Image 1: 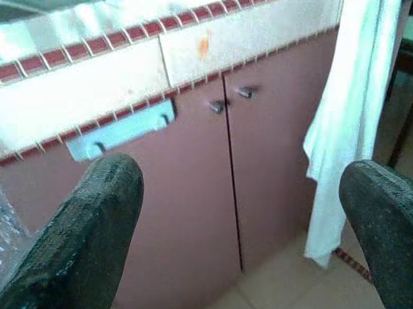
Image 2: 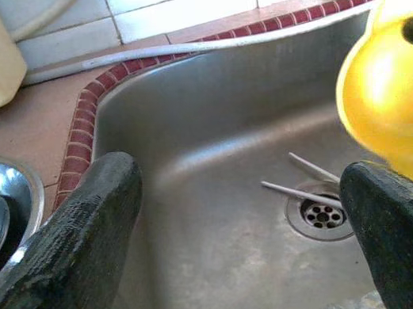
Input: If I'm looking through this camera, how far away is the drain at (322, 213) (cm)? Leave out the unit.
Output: 34.9
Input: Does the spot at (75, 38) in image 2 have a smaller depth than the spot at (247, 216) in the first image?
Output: Yep.
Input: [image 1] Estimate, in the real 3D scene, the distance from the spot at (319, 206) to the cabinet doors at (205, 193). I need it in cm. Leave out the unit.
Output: 26.5
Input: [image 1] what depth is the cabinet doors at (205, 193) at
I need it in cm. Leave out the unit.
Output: 63.3
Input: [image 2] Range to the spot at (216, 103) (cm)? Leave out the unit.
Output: 39.9
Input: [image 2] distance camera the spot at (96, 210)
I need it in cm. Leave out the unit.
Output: 7.0
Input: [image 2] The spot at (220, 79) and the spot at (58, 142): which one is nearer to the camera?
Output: spot at (58, 142)
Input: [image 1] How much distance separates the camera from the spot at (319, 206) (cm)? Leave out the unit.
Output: 70.0
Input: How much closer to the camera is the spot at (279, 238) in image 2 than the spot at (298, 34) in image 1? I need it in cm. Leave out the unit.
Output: 14.3
